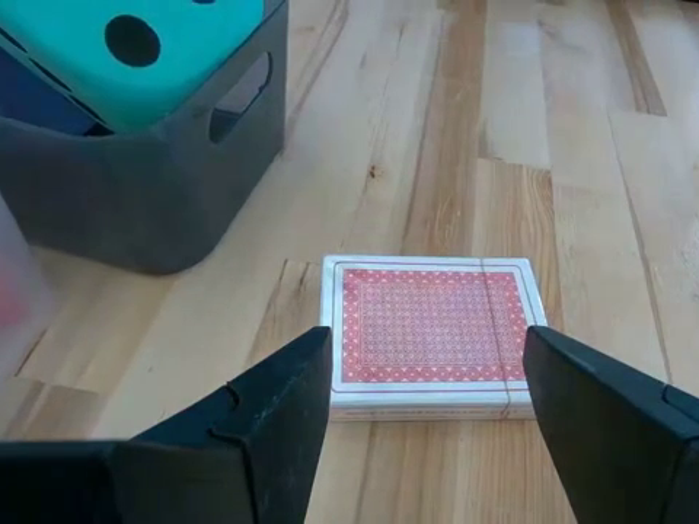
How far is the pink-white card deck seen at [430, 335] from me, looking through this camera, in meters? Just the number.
0.180
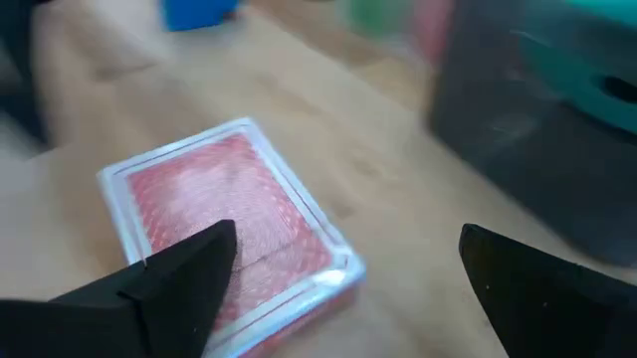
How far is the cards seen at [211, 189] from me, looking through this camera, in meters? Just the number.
0.122
